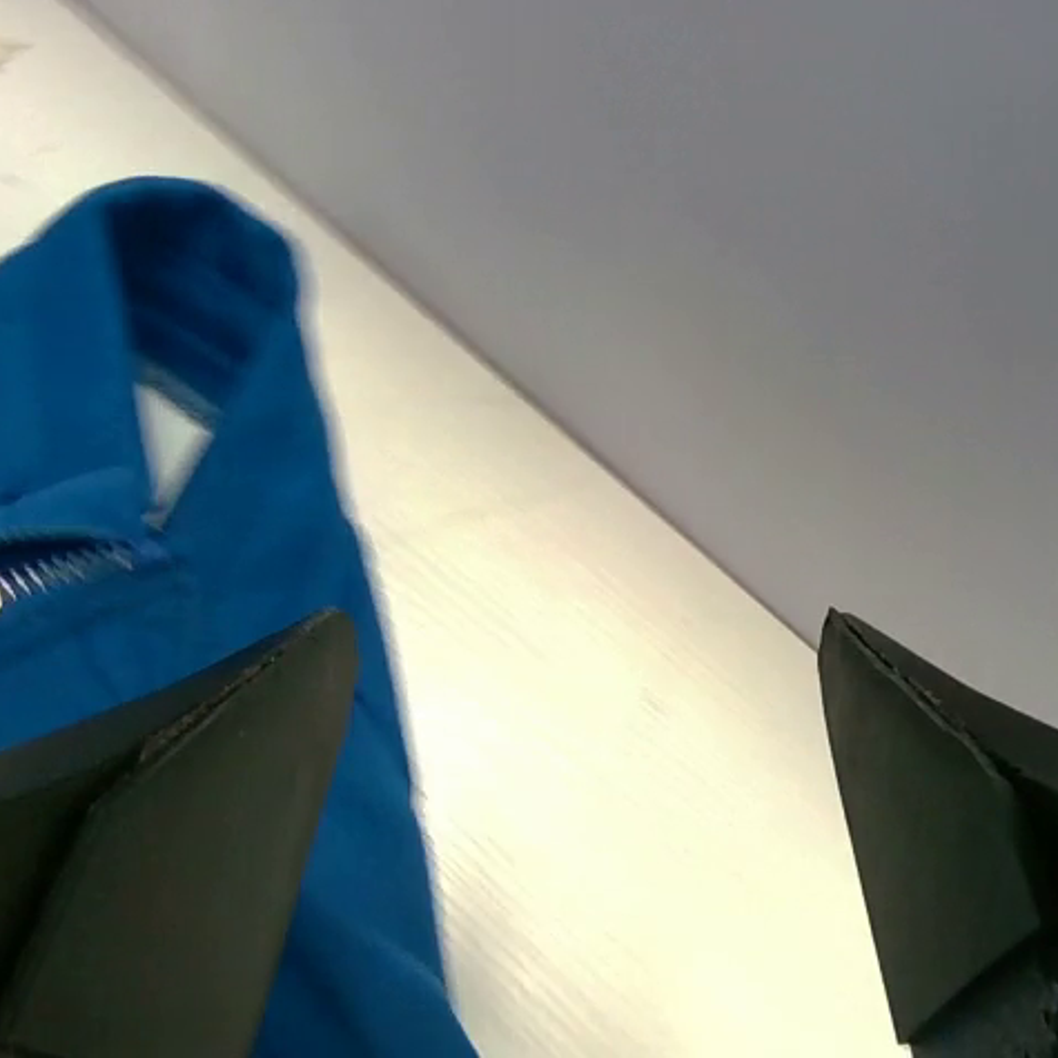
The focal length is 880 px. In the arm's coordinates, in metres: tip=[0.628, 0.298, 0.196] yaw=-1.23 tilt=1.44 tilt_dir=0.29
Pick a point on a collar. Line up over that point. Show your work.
Collar: at (174, 279)
Where the gripper would land: (431, 833)
Error right in the picture ≈ -0.116 m
Error up in the picture ≈ 0.170 m
Picture right, in the arm's axes = (cos(yaw), sin(yaw)) = (cos(-1.23), sin(-1.23)) = (0.334, -0.942)
Picture up, in the arm's axes = (-sin(yaw), cos(yaw)) = (0.942, 0.334)
Move = error right · picture right + error up · picture up = -0.116 · (0.334, -0.942) + 0.170 · (0.942, 0.334) = (0.121, 0.166) m
Goal = tip + move = (0.628, 0.298) + (0.121, 0.166) = (0.749, 0.464) m
Distance to move = √(0.121² + 0.166²) = 0.205 m
Already lined up (within 0.02 m)? 0.205 ≥ 0.02, so no
